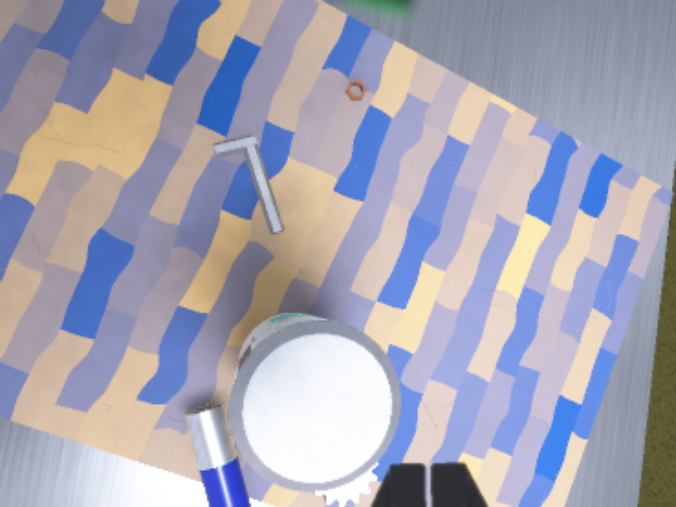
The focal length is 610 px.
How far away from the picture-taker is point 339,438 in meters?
0.189

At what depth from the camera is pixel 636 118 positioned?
360 mm

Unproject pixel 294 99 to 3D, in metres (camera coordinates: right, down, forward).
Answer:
(-0.022, -0.081, 0.332)

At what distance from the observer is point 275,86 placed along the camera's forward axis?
0.331 m

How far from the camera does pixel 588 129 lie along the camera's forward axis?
35.5 cm

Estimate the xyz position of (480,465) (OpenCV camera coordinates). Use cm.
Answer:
(7.9, 11.8, 33.0)

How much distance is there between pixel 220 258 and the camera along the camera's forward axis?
321 millimetres

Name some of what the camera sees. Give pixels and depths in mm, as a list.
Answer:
- hex key (257, 176): 319 mm
- battery (220, 474): 295 mm
- nut (358, 85): 335 mm
- can (312, 401): 189 mm

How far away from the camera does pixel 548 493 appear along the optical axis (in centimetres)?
33.4

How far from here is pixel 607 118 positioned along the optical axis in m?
0.357

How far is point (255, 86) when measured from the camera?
0.330m
